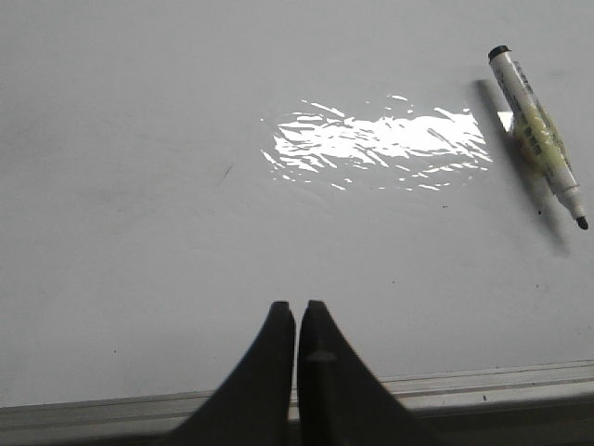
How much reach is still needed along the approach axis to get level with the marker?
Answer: 7.4 in.
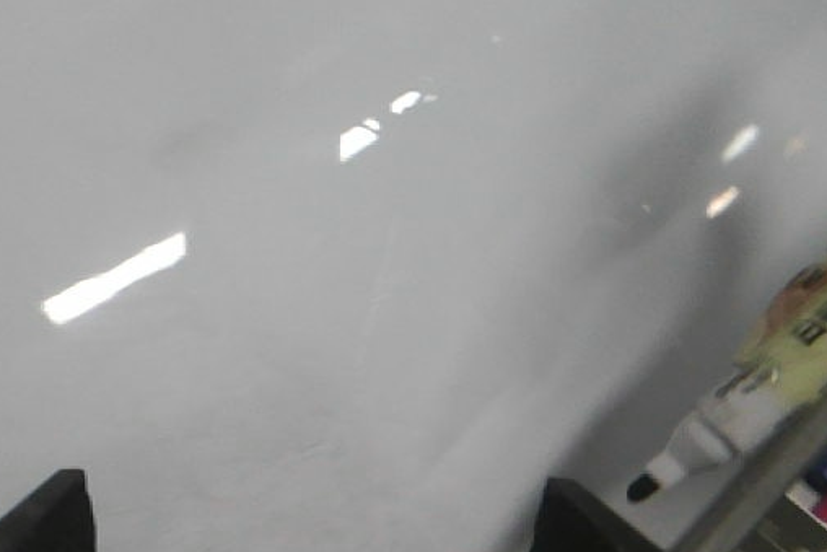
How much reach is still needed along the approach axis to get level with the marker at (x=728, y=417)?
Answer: 3.0 in.
